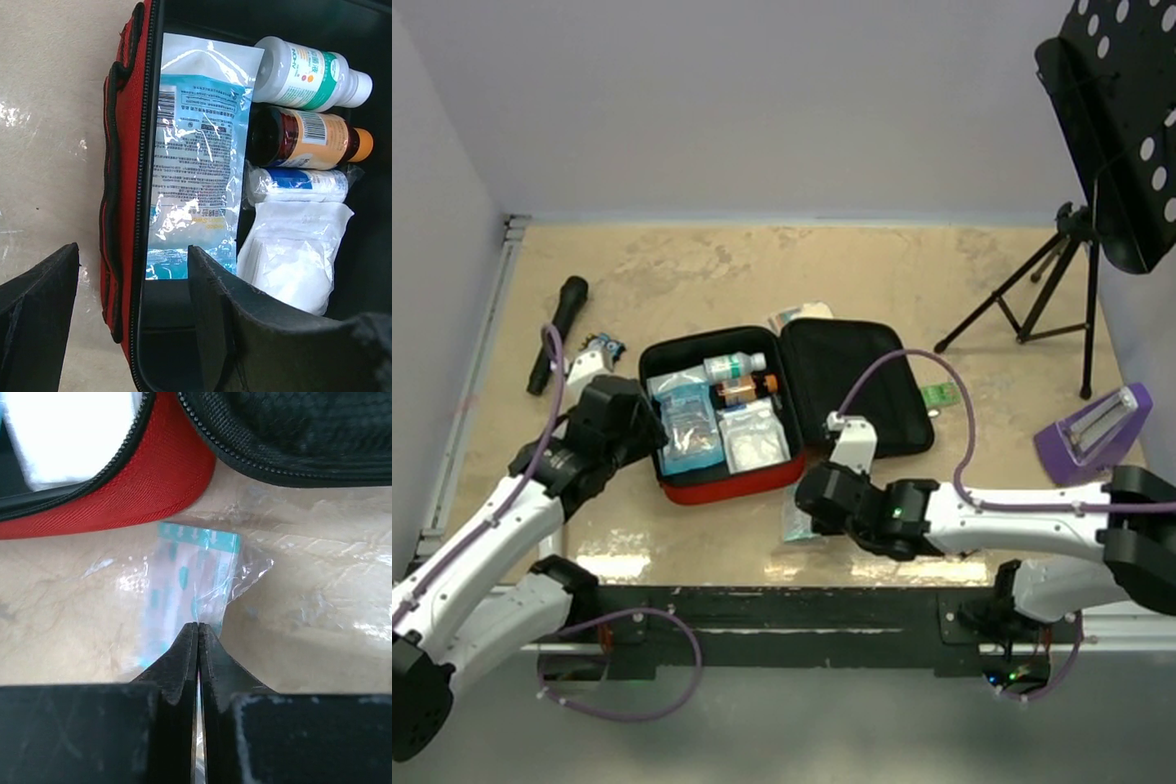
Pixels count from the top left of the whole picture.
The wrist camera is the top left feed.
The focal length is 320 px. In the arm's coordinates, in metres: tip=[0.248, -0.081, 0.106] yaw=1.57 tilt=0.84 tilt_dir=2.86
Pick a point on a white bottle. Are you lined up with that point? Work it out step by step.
White bottle: at (308, 69)
Spot straight below the gripper: (120, 241)
Error right in the picture ≈ 0.137 m
Error up in the picture ≈ 0.112 m
Picture right, in the arm's axes = (cos(yaw), sin(yaw)) = (cos(1.57), sin(1.57)) = (0.001, 1.000)
Picture up, in the arm's axes = (-sin(yaw), cos(yaw)) = (-1.000, 0.001)
Move = error right · picture right + error up · picture up = 0.137 · (0.001, 1.000) + 0.112 · (-1.000, 0.001) = (-0.112, 0.137) m
New position = tip + move = (0.248, -0.081) + (-0.112, 0.137) = (0.136, 0.056) m
Length of the move = √((-0.112)² + 0.137²) = 0.177 m
Lined up (within 0.02 m)? 0.177 ≥ 0.02, so no
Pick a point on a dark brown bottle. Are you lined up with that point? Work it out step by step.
Dark brown bottle: at (304, 139)
Spot straight below the gripper: (120, 241)
Error right in the picture ≈ 0.136 m
Error up in the picture ≈ 0.064 m
Picture right, in the arm's axes = (cos(yaw), sin(yaw)) = (cos(1.57), sin(1.57)) = (0.001, 1.000)
Picture up, in the arm's axes = (-sin(yaw), cos(yaw)) = (-1.000, 0.001)
Move = error right · picture right + error up · picture up = 0.136 · (0.001, 1.000) + 0.064 · (-1.000, 0.001) = (-0.064, 0.136) m
New position = tip + move = (0.248, -0.081) + (-0.064, 0.136) = (0.184, 0.055) m
Length of the move = √((-0.064)² + 0.136²) = 0.150 m
Lined up (within 0.02 m)? 0.150 ≥ 0.02, so no
